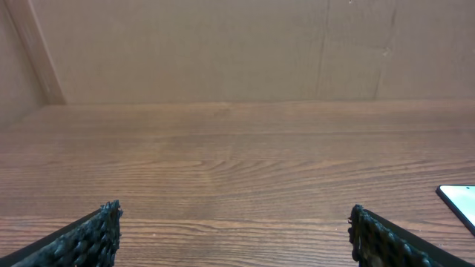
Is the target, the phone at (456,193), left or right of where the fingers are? right
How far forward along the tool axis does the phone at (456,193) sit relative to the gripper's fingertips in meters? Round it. 0.17 meters
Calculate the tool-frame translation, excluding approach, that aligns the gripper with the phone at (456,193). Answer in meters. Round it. right by 0.28 meters, down by 0.13 meters
